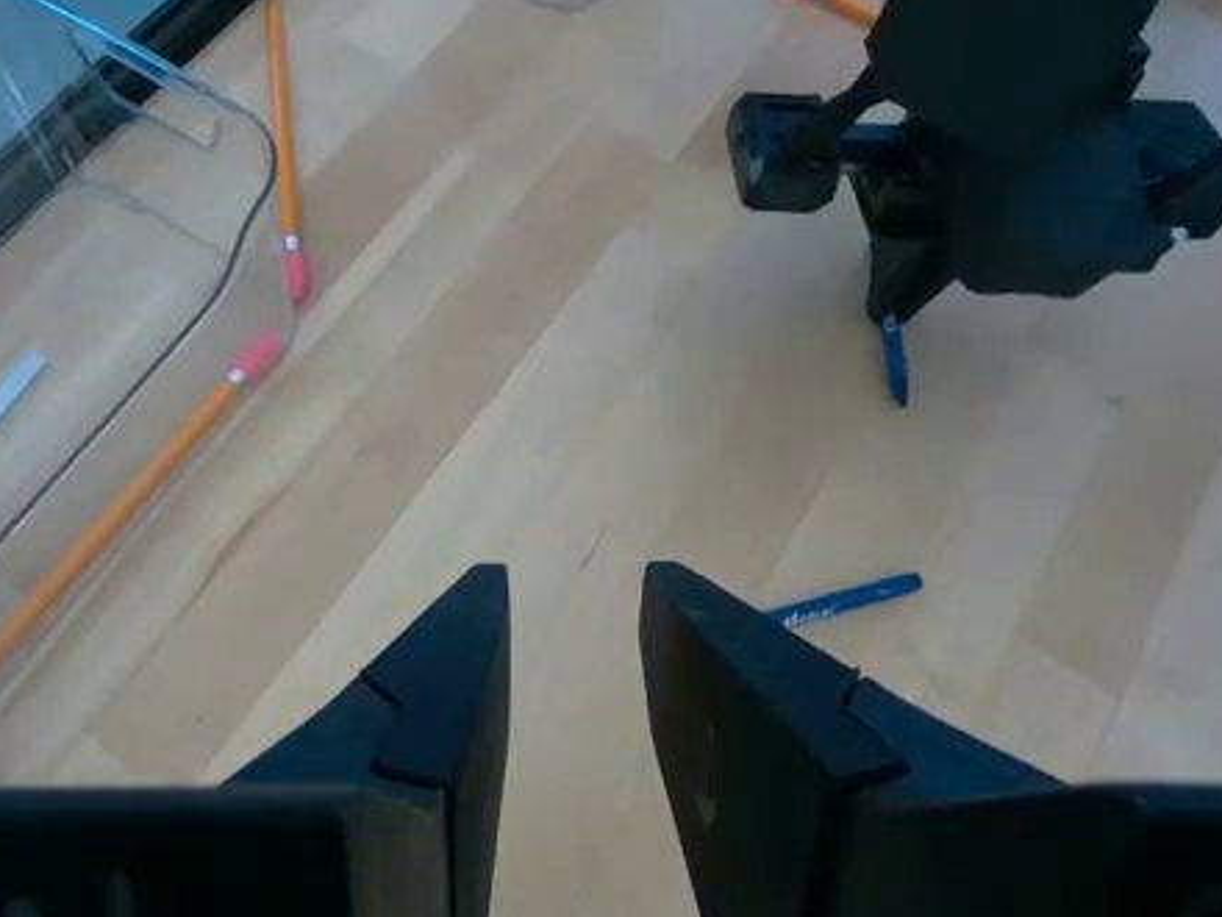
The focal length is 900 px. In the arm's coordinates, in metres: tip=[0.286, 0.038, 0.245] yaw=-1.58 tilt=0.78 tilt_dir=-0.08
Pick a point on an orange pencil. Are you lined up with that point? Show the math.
Orange pencil: pixel (254, 362)
Going straight down, the gripper lands at: (473, 788)
Error right in the picture ≈ -0.101 m
Error up in the picture ≈ 0.180 m
Picture right, in the arm's axes = (cos(yaw), sin(yaw)) = (cos(-1.58), sin(-1.58)) = (-0.009, -1.000)
Picture up, in the arm's axes = (-sin(yaw), cos(yaw)) = (1.000, -0.009)
Move = error right × picture right + error up × picture up = -0.101 × (-0.009, -1.000) + 0.180 × (1.000, -0.009) = (0.181, 0.099) m
New position = tip + move = (0.286, 0.038) + (0.181, 0.099) = (0.467, 0.137) m
Length of the move = √(0.181² + 0.099²) = 0.206 m
Lined up (within 0.02 m)? 0.206 ≥ 0.02, so no
